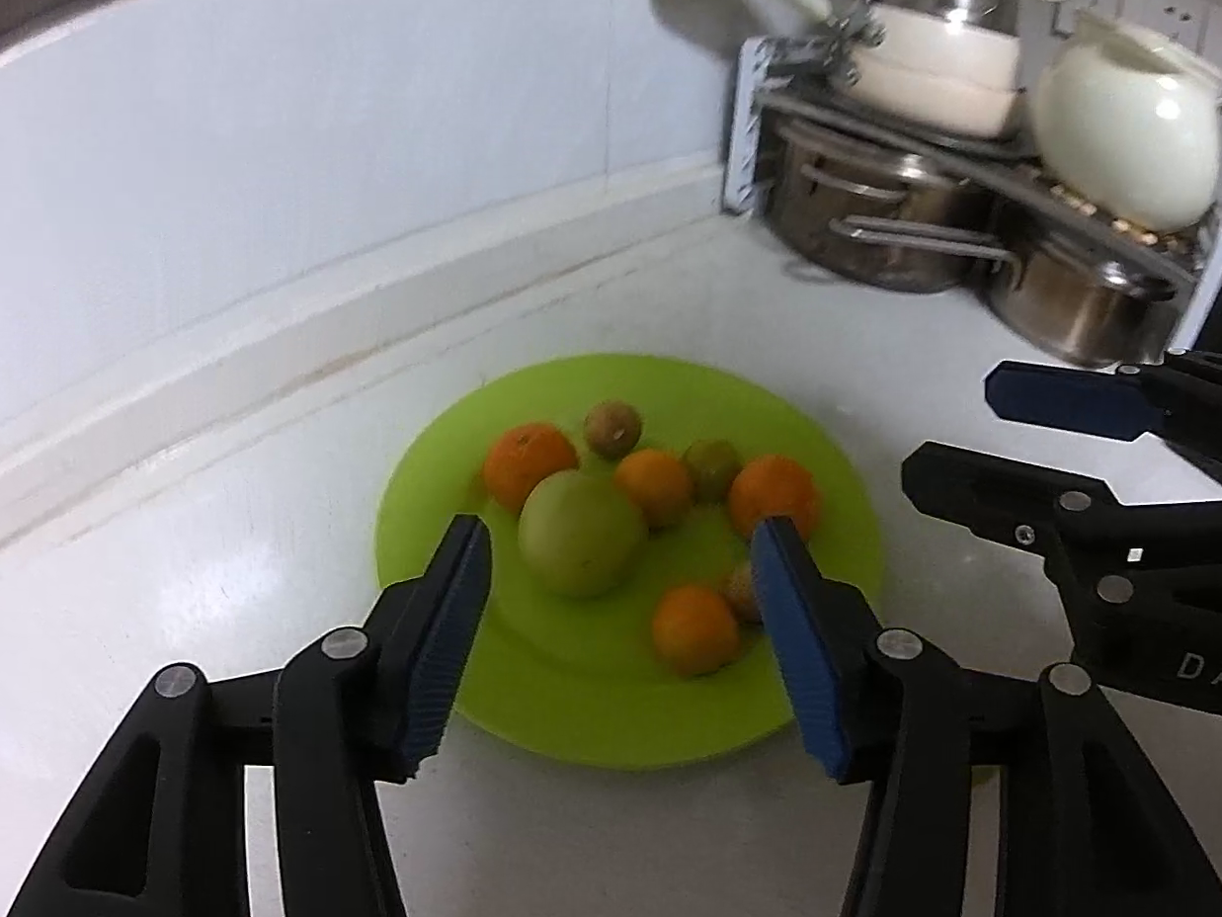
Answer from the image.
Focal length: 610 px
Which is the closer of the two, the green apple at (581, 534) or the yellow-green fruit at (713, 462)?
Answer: the green apple
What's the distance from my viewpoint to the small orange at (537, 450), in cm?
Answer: ~25.6 cm
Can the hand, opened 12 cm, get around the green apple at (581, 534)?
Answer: yes
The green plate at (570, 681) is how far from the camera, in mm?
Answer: ~202 mm
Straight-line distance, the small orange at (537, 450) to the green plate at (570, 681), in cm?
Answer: ~9.8 cm
